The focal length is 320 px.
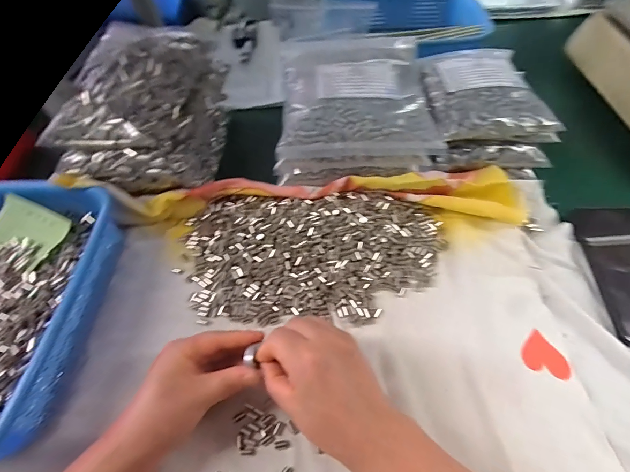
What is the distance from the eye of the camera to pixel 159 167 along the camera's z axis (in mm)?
354

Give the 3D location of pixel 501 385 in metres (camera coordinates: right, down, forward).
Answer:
(0.177, 0.141, 0.301)

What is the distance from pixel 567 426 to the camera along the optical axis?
0.923 ft

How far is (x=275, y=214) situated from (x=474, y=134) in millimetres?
256

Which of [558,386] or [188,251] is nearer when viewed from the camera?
[558,386]

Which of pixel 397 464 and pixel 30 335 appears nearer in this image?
pixel 397 464

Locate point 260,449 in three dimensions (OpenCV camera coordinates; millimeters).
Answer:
(-49, 189, 281)

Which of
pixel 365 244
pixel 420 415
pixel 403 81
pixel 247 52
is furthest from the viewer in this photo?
pixel 247 52

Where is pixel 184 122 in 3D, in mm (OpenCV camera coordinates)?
(-153, -133, 371)

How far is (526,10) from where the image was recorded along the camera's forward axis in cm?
71.5

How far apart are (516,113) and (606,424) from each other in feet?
1.06

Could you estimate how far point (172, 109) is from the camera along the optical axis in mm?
359

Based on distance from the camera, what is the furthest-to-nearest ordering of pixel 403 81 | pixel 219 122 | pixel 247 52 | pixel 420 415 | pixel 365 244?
1. pixel 247 52
2. pixel 219 122
3. pixel 403 81
4. pixel 365 244
5. pixel 420 415

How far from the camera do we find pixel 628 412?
28.1cm

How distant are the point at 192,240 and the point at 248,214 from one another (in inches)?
3.11

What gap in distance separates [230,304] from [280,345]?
14.2cm

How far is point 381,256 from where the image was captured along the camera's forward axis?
1.231ft

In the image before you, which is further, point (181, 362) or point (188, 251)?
point (188, 251)

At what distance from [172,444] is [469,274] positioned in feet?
1.07

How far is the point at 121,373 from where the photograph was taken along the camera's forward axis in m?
0.34

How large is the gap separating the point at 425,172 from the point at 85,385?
43.7 cm

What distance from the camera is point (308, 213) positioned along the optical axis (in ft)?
1.29

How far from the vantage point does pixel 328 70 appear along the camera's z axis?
0.40 meters
